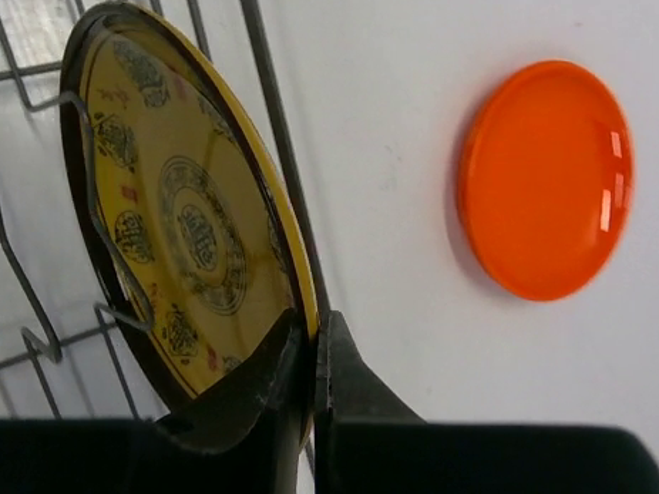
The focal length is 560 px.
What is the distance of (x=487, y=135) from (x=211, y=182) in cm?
21.5

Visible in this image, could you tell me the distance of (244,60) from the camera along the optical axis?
270mm

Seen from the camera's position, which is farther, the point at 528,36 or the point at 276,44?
the point at 528,36

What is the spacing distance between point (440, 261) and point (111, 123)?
21.4cm

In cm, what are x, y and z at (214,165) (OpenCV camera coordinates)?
(-3.3, -2.3, 16.2)

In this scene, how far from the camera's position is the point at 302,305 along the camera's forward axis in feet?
0.42

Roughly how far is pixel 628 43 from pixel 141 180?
0.36 meters

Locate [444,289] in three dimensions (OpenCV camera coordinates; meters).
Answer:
(0.072, 0.027, 0.349)

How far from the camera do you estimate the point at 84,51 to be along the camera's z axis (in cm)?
18.1

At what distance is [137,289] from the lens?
218 millimetres

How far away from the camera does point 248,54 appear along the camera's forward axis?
0.27m

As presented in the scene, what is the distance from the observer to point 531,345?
0.39 m

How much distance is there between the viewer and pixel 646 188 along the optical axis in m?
0.42

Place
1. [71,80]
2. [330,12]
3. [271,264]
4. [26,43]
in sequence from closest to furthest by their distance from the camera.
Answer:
1. [271,264]
2. [71,80]
3. [26,43]
4. [330,12]

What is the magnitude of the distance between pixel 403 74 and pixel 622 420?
0.35m

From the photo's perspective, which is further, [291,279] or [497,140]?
[497,140]

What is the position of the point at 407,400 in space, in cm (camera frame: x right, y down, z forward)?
(4.9, 9.7, 35.0)

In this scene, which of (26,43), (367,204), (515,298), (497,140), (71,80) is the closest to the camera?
(71,80)

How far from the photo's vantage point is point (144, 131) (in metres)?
0.18

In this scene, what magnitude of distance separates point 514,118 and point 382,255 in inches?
4.72

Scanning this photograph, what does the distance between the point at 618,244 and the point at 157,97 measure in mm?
371

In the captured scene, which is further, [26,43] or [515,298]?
[515,298]

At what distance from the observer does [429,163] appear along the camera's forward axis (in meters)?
0.33
